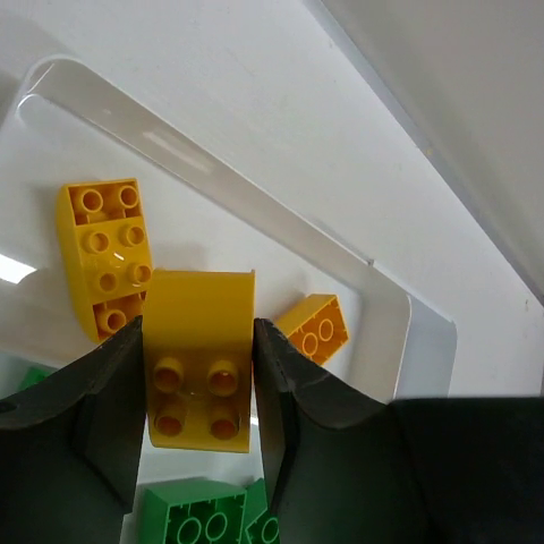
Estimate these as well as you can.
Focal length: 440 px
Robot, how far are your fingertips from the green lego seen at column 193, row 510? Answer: 4.2 in.
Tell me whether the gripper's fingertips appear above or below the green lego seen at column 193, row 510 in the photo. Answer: Above.
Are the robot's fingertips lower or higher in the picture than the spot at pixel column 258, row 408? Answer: Higher.
